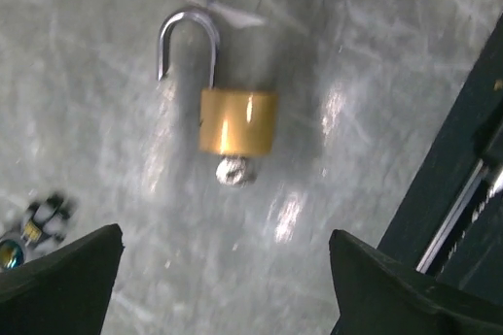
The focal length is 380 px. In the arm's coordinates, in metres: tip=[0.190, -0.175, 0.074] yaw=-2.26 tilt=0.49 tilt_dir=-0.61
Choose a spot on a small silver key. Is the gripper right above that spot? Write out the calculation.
Small silver key: at (234, 170)
Spot straight below the gripper: (236, 177)
Error right in the image: about 0.000 m
Error up in the image: about 0.004 m
Image right, in the arm's axes = (cos(yaw), sin(yaw)) = (cos(-2.26), sin(-2.26)) = (-0.636, -0.772)
Image up, in the arm's axes = (-sin(yaw), cos(yaw)) = (0.772, -0.636)
Move = error right * image right + error up * image up = 0.000 * (-0.636, -0.772) + 0.004 * (0.772, -0.636) = (0.003, -0.003) m
New position = tip + move = (0.190, -0.175) + (0.003, -0.003) = (0.193, -0.178) m
Length of the move = sqrt(0.003^2 + (-0.003)^2) = 0.004 m
Lined up (within 0.02 m)? 0.004 < 0.02, so yes
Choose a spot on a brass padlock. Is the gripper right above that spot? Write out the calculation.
Brass padlock: at (236, 120)
Spot straight below the gripper: (236, 177)
Error right in the image: about 0.001 m
Error up in the image: about 0.035 m
Image right, in the arm's axes = (cos(yaw), sin(yaw)) = (cos(-2.26), sin(-2.26)) = (-0.636, -0.772)
Image up, in the arm's axes = (-sin(yaw), cos(yaw)) = (0.772, -0.636)
Move = error right * image right + error up * image up = 0.001 * (-0.636, -0.772) + 0.035 * (0.772, -0.636) = (0.026, -0.023) m
New position = tip + move = (0.190, -0.175) + (0.026, -0.023) = (0.216, -0.198) m
Length of the move = sqrt(0.026^2 + (-0.023)^2) = 0.035 m
Lined up (within 0.02 m)? 0.035 >= 0.02, so no
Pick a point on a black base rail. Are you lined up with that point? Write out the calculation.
Black base rail: at (475, 209)
Spot straight below the gripper: (236, 177)
Error right in the image: about 0.137 m
Error up in the image: about -0.018 m
Image right, in the arm's axes = (cos(yaw), sin(yaw)) = (cos(-2.26), sin(-2.26)) = (-0.636, -0.772)
Image up, in the arm's axes = (-sin(yaw), cos(yaw)) = (0.772, -0.636)
Move = error right * image right + error up * image up = 0.137 * (-0.636, -0.772) + (-0.018) * (0.772, -0.636) = (-0.101, -0.094) m
New position = tip + move = (0.190, -0.175) + (-0.101, -0.094) = (0.089, -0.269) m
Length of the move = sqrt((-0.101)^2 + (-0.094)^2) = 0.138 m
Lined up (within 0.02 m)? 0.138 >= 0.02, so no
